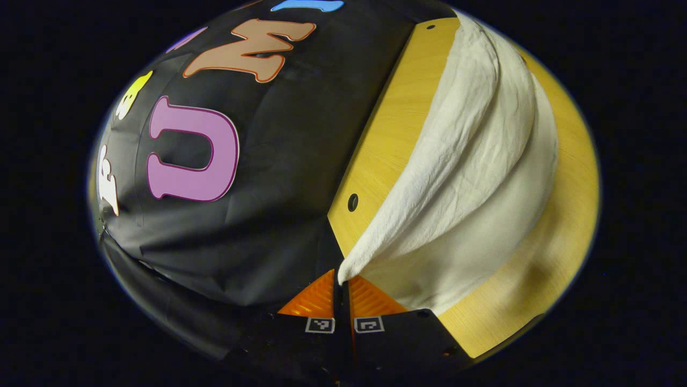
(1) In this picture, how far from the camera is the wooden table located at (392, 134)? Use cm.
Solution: 41.5 cm
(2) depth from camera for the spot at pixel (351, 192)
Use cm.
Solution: 54.7 cm
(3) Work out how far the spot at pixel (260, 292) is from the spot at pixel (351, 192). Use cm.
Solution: 61.3 cm
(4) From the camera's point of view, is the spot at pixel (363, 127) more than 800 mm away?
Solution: No
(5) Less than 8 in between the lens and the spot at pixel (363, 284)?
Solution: Yes
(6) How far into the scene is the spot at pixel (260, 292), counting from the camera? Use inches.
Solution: 22.4 in
